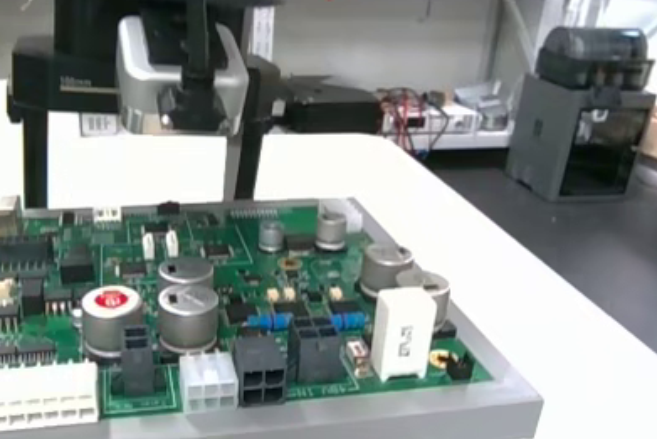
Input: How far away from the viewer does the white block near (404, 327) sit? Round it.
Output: 19 centimeters
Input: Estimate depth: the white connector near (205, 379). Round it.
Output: 18 centimeters
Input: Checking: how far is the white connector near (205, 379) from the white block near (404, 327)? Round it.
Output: 6 centimeters
